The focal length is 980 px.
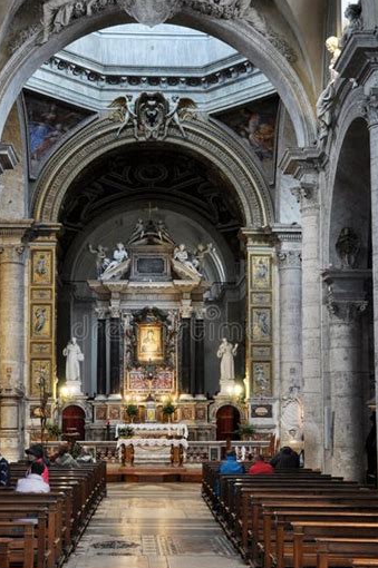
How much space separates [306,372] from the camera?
18899mm

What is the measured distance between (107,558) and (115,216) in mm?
27358

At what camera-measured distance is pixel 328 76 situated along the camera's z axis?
19005mm

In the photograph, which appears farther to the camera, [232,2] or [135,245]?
[135,245]

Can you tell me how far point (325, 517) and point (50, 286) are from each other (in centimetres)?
2221

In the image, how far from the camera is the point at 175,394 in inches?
1330

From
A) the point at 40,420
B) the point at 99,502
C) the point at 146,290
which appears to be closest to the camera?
the point at 99,502

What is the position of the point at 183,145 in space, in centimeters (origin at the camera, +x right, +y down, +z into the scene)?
(-18, -435, 3102)

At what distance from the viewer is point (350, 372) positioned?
17196 millimetres

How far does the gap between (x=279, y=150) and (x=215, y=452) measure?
926 cm

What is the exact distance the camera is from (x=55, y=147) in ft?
98.9

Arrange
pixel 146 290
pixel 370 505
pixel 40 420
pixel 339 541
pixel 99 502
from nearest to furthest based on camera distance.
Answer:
pixel 339 541 → pixel 370 505 → pixel 99 502 → pixel 40 420 → pixel 146 290

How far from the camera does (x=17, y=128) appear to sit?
93.1 ft

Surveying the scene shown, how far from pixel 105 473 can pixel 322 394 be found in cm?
559

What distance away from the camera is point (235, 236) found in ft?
118

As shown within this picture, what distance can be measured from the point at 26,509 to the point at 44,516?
187 mm

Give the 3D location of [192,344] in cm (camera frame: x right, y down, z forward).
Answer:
(12, 213, 3442)

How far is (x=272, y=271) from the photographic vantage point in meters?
30.1

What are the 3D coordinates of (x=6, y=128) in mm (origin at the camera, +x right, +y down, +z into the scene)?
(-5218, -4434, 28118)

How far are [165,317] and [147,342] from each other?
1.08m

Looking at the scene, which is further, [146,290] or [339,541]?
[146,290]

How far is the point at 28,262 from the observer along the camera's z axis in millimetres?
29323

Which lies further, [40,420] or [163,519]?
[40,420]
